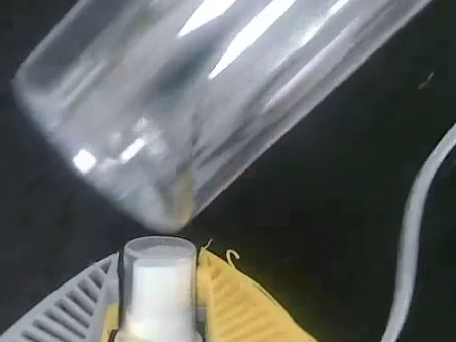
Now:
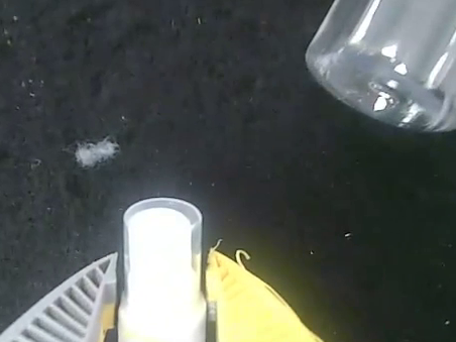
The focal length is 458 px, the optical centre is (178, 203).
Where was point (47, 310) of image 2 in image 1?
on the gripper
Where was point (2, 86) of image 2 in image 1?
out of view
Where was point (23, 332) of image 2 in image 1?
on the gripper
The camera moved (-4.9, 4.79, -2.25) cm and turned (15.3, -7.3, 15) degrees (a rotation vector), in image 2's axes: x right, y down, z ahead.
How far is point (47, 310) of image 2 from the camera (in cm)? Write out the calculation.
Same point in image 1: it moves with the camera, so can't triangulate
Depth by eye ≈ 10.3 cm
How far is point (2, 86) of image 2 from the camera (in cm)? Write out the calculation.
Same point in image 1: out of view, so can't triangulate
Depth by eye ≈ 14.1 cm
